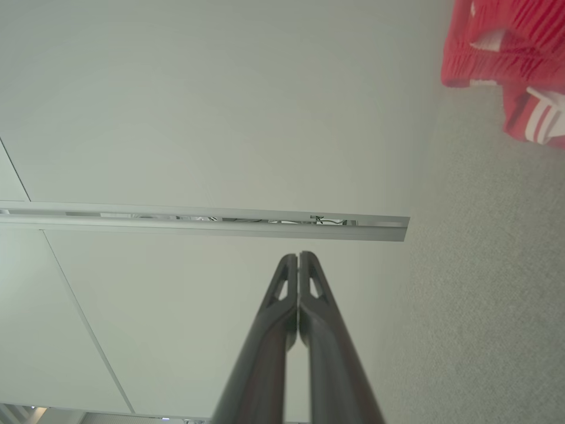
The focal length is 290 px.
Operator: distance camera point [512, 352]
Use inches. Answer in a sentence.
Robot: The camera is separated from point [512, 352] by 7.4 in.
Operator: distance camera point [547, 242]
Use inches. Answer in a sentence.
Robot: The camera is separated from point [547, 242] by 6.5 in.
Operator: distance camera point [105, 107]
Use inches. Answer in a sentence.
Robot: The camera is separated from point [105, 107] by 18.4 in.
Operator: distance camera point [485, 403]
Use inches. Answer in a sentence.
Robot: The camera is separated from point [485, 403] by 8.5 in.
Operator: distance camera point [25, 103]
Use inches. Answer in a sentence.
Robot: The camera is separated from point [25, 103] by 18.5 in.
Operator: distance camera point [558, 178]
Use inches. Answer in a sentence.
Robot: The camera is separated from point [558, 178] by 6.2 in.
